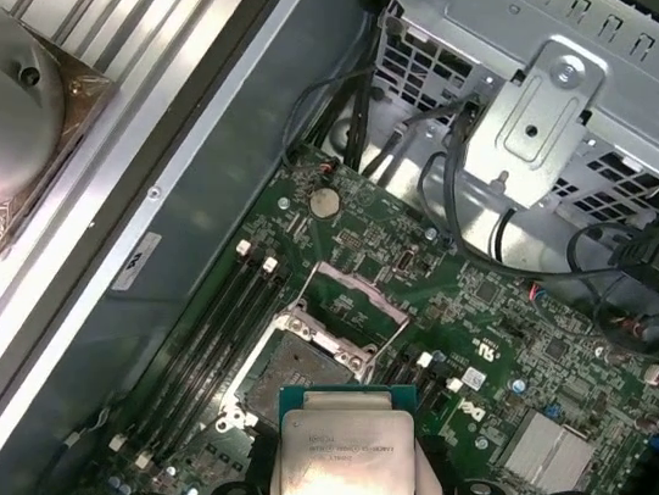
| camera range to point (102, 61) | 367 mm. |
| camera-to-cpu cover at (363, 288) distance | 321 mm. |
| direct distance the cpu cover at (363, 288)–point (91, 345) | 168 mm. |
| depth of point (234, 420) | 308 mm. |
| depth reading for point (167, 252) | 241 mm. |
